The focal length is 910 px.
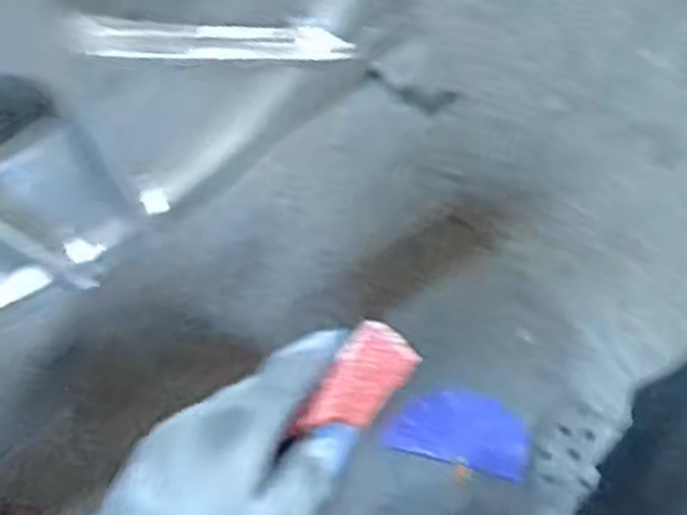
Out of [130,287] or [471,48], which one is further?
[471,48]

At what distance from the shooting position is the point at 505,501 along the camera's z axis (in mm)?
844

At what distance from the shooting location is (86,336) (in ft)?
3.08

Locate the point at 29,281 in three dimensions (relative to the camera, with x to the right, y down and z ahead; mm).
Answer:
(-178, 13, 524)

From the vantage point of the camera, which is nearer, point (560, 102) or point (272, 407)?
point (272, 407)

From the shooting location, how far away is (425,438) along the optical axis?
2.933 feet

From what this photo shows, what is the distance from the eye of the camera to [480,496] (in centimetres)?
85.4

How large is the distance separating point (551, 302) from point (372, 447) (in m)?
0.24

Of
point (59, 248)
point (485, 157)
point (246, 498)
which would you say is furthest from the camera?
point (485, 157)

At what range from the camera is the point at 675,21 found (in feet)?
3.44

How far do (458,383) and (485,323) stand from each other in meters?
0.07

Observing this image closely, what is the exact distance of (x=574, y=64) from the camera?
40.93 inches

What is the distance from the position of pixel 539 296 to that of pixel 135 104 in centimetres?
53.7

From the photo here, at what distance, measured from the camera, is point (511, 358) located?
0.92 meters

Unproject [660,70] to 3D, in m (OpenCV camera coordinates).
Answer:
(0.359, -0.212, 1.018)

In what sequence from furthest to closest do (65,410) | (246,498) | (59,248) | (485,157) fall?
(485,157)
(65,410)
(59,248)
(246,498)

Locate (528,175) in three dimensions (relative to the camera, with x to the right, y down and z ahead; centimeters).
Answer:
(20.6, -9.2, 101.0)

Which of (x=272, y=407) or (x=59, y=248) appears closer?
(x=272, y=407)

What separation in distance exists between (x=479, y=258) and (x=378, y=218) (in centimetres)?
12.3

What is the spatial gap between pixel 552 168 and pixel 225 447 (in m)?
0.69

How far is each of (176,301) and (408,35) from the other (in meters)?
0.40

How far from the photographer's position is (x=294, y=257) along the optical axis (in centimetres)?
100.2

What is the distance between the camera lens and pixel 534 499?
2.740 ft
